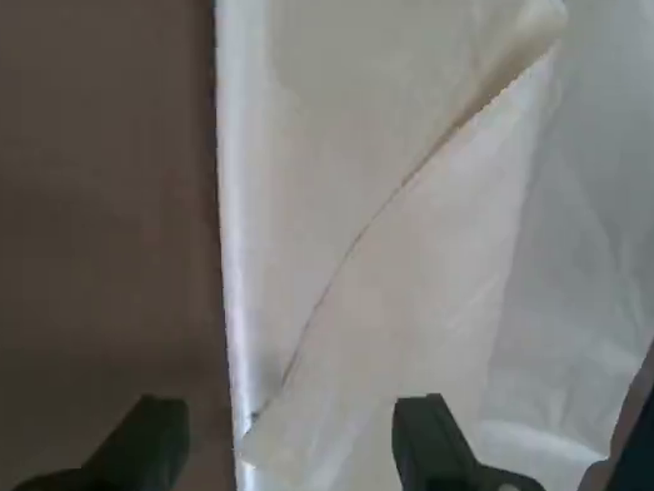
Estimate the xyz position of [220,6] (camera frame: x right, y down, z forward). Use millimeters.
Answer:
(-39, -87, 176)

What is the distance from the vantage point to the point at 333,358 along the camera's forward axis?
0.850ft

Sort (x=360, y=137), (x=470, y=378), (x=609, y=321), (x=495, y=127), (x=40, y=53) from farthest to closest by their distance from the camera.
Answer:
(x=609, y=321) > (x=470, y=378) > (x=495, y=127) > (x=360, y=137) > (x=40, y=53)

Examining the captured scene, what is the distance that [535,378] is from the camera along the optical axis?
442 millimetres

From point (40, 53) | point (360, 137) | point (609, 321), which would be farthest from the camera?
point (609, 321)

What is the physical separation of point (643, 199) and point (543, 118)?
24.5cm

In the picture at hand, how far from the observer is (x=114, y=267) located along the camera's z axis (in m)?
0.177

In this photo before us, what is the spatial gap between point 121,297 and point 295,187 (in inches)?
3.38

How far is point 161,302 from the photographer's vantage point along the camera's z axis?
0.192m

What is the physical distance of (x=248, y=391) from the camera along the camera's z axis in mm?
224

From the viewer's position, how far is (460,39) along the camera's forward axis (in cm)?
26.1

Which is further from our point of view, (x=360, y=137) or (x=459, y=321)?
(x=459, y=321)

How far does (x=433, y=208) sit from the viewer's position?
282mm

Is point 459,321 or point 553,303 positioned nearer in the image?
point 459,321

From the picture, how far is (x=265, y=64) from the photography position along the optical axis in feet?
0.633

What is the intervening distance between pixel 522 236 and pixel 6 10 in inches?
12.86

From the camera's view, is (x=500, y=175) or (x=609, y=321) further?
(x=609, y=321)

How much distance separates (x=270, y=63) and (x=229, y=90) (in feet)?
0.073

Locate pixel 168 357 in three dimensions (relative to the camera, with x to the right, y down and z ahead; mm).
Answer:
(-66, 47, 200)

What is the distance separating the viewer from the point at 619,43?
373mm

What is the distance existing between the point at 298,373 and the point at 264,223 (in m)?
0.082

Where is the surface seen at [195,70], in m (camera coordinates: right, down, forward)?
(-0.048, -0.064, 0.177)

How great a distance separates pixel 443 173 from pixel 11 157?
21.1 centimetres
